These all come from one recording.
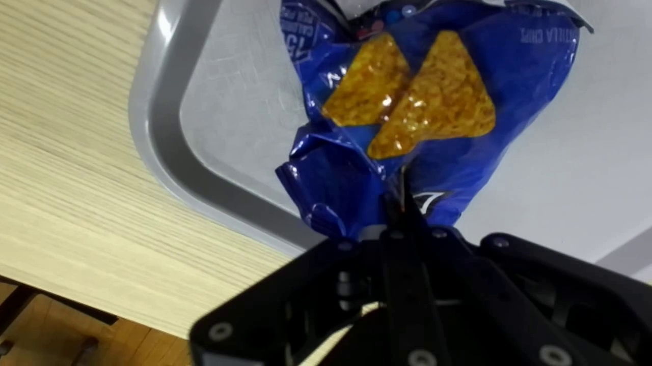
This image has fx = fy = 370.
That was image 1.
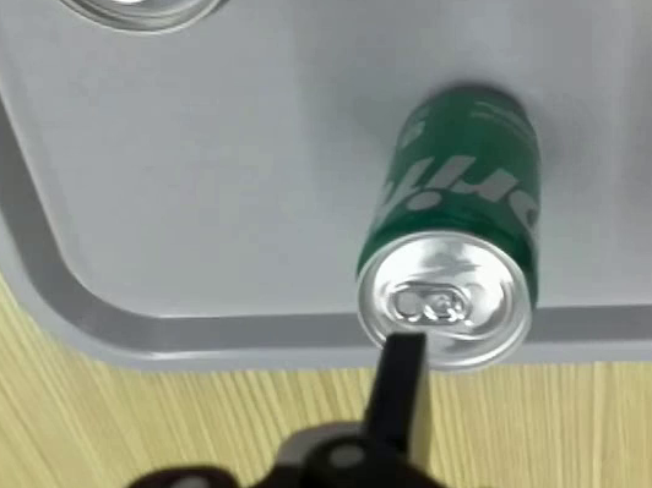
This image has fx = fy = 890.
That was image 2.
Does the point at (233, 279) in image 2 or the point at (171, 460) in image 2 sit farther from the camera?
The point at (171, 460) in image 2.
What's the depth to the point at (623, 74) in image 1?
Approximately 17.2 cm.
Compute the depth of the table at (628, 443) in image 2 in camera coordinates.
Approximately 42.5 cm.
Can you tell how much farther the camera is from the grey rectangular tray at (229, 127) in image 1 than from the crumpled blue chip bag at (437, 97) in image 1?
Approximately 7.8 cm.
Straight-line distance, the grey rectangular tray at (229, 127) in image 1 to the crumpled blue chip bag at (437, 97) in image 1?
Approximately 12.0 cm.
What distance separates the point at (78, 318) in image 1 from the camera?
Approximately 163.5 cm.
